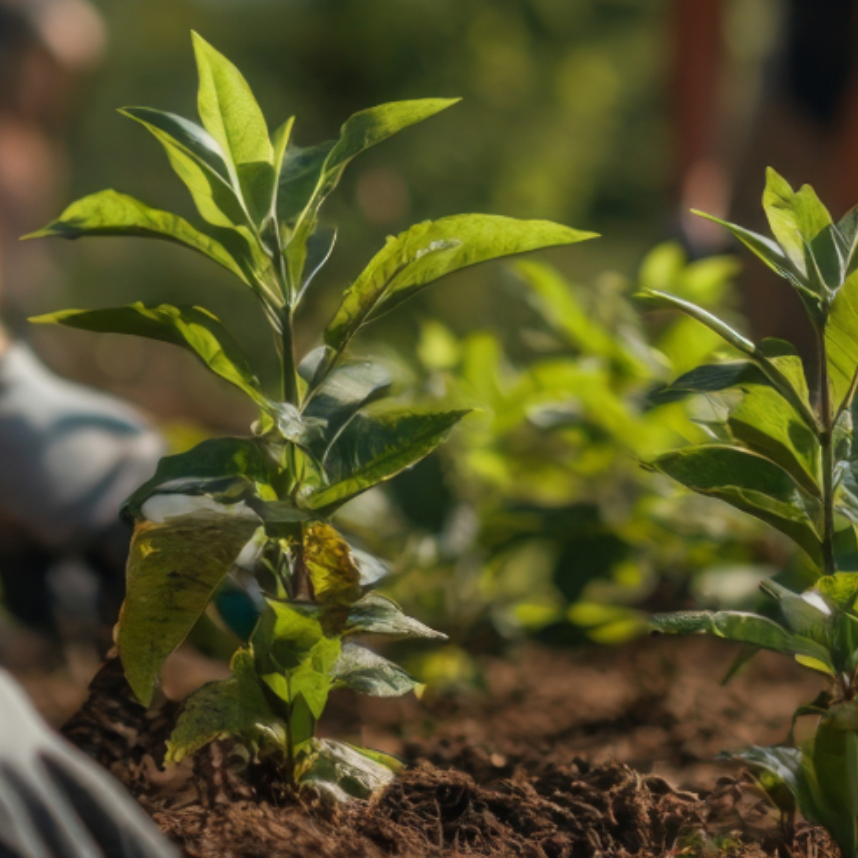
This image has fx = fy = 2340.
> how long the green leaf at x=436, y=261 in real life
5in
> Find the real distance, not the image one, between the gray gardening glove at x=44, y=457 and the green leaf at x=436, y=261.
15in
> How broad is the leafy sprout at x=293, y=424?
8in
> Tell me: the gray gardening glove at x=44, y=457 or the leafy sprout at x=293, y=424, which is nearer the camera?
the leafy sprout
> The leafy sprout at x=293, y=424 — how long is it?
12in
